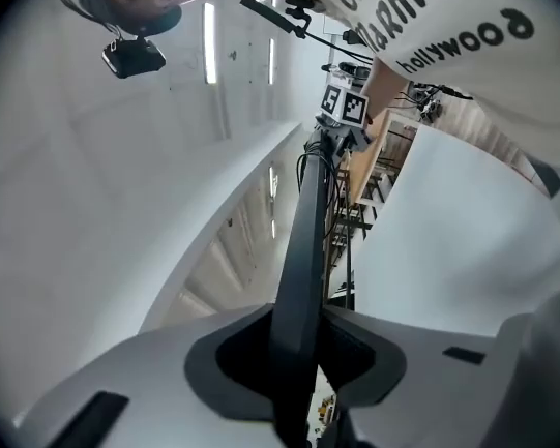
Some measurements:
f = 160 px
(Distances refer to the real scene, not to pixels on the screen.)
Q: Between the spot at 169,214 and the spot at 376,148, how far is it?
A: ~84.7 inches
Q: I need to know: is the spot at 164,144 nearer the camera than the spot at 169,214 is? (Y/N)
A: N
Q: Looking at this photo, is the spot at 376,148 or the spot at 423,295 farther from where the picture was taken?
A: the spot at 376,148
